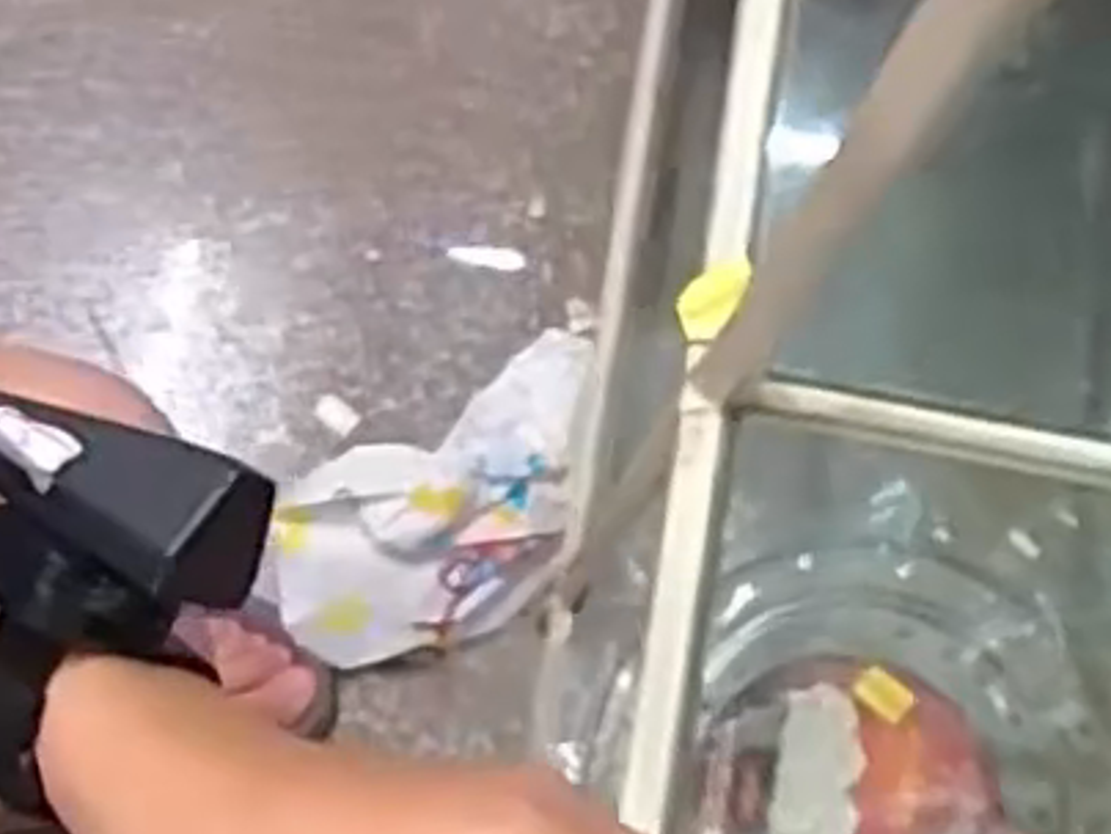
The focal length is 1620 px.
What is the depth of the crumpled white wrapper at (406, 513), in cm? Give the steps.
Endpoints: (259, 593), (586, 402)
Actual size ≈ 19.5 cm
Size in pixels = √((586 - 259)² + (593 - 402)²) = 379 px
Distance = focal length · actual size / size in pixels = 1620 · 19.5 / 379 = 83.4 cm
